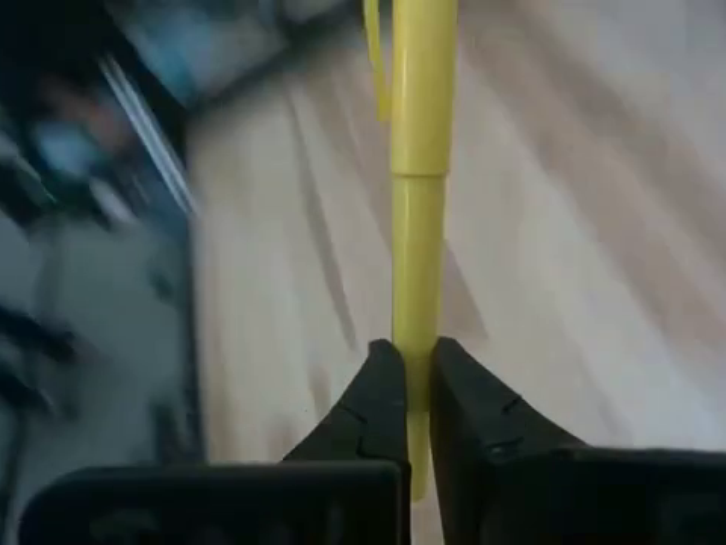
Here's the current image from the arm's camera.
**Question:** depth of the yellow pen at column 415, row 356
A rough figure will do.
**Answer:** From where the picture was taken, the yellow pen at column 415, row 356 is about 0.10 metres away.

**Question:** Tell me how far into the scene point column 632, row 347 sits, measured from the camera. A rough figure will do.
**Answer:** The z-distance from the camera to point column 632, row 347 is 0.26 metres.

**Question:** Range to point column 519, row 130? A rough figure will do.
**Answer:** In this image, the depth of point column 519, row 130 is roughly 0.35 metres.

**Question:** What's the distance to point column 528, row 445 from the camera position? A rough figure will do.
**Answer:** From the viewpoint of this photo, point column 528, row 445 is 0.06 metres away.

